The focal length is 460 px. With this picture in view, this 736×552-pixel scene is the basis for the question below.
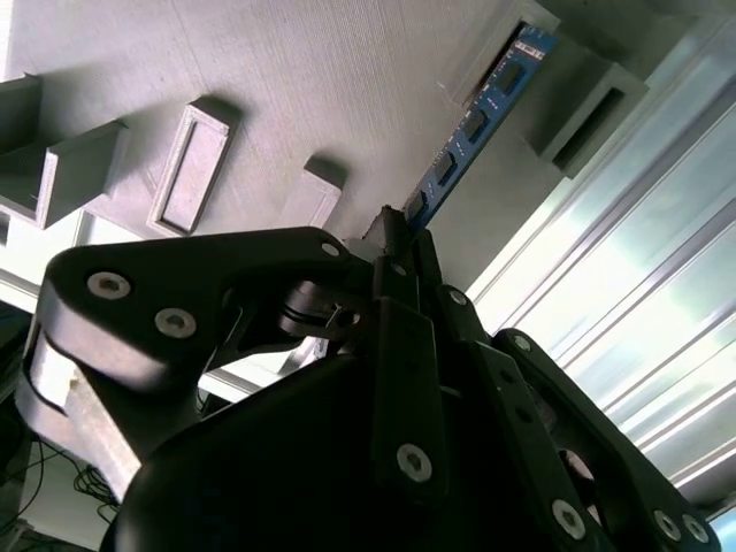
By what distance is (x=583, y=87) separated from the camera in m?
0.146

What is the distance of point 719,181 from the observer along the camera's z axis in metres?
0.180

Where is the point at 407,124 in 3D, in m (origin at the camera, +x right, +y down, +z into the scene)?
(0.016, -0.057, 0.173)

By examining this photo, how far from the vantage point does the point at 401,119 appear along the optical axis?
17.2cm

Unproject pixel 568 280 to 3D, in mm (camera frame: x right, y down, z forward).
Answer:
(93, 3, 209)

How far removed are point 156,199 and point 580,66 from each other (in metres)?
0.166

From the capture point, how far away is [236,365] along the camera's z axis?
0.255m

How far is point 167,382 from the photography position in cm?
6.8

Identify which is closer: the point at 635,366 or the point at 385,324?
the point at 385,324

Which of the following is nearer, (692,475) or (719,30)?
(719,30)

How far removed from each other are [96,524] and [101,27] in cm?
216.3

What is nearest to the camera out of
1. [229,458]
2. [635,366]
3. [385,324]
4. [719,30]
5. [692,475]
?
[229,458]

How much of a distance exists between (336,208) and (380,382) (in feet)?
0.415

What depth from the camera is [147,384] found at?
0.222 ft

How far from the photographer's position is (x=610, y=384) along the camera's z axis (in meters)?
0.240

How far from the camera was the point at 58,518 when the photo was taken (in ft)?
5.781

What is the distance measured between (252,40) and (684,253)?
198 mm

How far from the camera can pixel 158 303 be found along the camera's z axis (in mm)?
74

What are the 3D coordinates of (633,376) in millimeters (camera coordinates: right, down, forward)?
(140, 54, 236)

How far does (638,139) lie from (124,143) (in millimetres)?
204

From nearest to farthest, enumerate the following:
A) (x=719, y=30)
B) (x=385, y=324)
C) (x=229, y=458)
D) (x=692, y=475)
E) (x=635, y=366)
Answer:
(x=229, y=458) → (x=385, y=324) → (x=719, y=30) → (x=635, y=366) → (x=692, y=475)

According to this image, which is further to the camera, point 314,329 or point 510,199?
point 510,199

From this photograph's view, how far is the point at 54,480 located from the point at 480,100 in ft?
6.822
